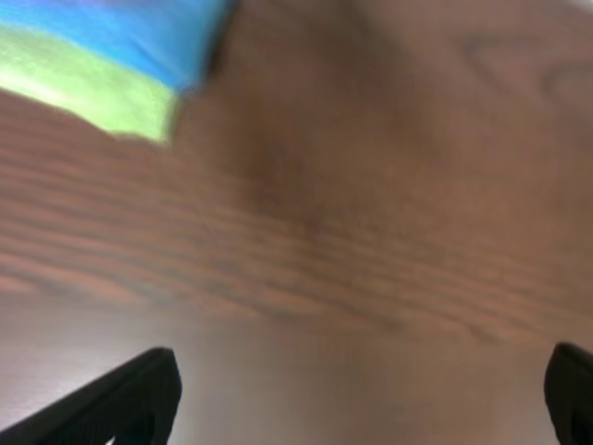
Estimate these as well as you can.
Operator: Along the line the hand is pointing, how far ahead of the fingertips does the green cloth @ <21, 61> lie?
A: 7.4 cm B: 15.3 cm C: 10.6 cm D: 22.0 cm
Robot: B: 15.3 cm
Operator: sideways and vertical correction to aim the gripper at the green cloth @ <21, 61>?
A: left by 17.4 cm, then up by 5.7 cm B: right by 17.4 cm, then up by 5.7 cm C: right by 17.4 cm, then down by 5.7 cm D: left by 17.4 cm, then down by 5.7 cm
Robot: A: left by 17.4 cm, then up by 5.7 cm
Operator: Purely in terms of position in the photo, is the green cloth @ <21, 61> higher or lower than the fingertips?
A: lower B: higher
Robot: B: higher
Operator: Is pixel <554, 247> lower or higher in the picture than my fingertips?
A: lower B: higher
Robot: B: higher
